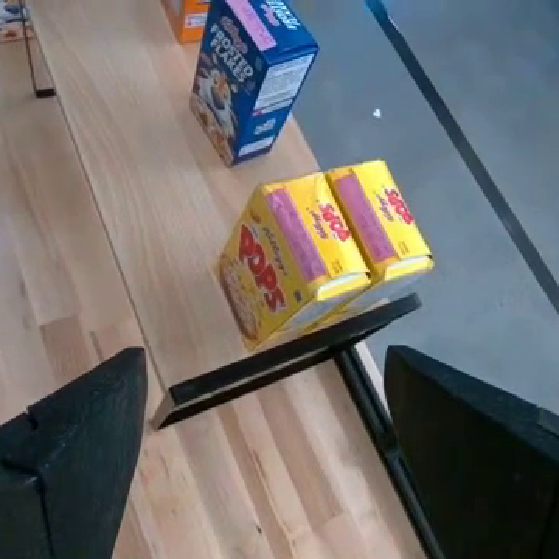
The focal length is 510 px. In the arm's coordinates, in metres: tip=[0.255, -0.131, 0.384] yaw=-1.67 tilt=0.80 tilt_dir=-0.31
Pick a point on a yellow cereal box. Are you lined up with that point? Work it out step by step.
Yellow cereal box: pixel (292, 266)
Where the gripper would land if lowered straight down: (149, 471)
Offset right in the image ~ 0.055 m
Offset up in the image ~ 0.093 m
Image right, in the arm's axes = (cos(yaw), sin(yaw)) = (cos(-1.67), sin(-1.67)) = (-0.099, -0.995)
Image up, in the arm's axes = (-sin(yaw), cos(yaw)) = (0.995, -0.099)
Move = offset right * image right + offset up * image up = 0.055 * (-0.099, -0.995) + 0.093 * (0.995, -0.099) = (0.087, -0.064) m
Target = tip + move = (0.255, -0.131) + (0.087, -0.064) = (0.342, -0.195) m
Length of the move = sqrt(0.087**2 + (-0.064)**2) = 0.108 m
Lined up (within 0.02 m)? 0.108 >= 0.02, so no
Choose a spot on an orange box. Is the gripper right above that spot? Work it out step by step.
Orange box: pixel (185, 28)
Where the gripper would land if lowered straight down: (149, 471)
Offset right in the image ~ -0.001 m
Offset up in the image ~ 0.365 m
Image right, in the arm's axes = (cos(yaw), sin(yaw)) = (cos(-1.67), sin(-1.67)) = (-0.099, -0.995)
Image up, in the arm's axes = (-sin(yaw), cos(yaw)) = (0.995, -0.099)
Move = offset right * image right + offset up * image up = -0.001 * (-0.099, -0.995) + 0.365 * (0.995, -0.099) = (0.363, -0.035) m
Target = tip + move = (0.255, -0.131) + (0.363, -0.035) = (0.618, -0.166) m
Length of the move = sqrt(0.363**2 + (-0.035)**2) = 0.365 m
Lined up (within 0.02 m)? 0.365 >= 0.02, so no
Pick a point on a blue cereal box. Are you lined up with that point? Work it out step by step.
Blue cereal box: pixel (256, 44)
Where the gripper would land if lowered straight down: (149, 471)
Offset right in the image ~ 0.035 m
Offset up in the image ~ 0.242 m
Image right, in the arm's axes = (cos(yaw), sin(yaw)) = (cos(-1.67), sin(-1.67)) = (-0.099, -0.995)
Image up, in the arm's axes = (-sin(yaw), cos(yaw)) = (0.995, -0.099)
Move = offset right * image right + offset up * image up = 0.035 * (-0.099, -0.995) + 0.242 * (0.995, -0.099) = (0.237, -0.059) m
Target = tip + move = (0.255, -0.131) + (0.237, -0.059) = (0.492, -0.190) m
Length of the move = sqrt(0.237**2 + (-0.059)**2) = 0.244 m
Lined up (within 0.02 m)? 0.244 >= 0.02, so no
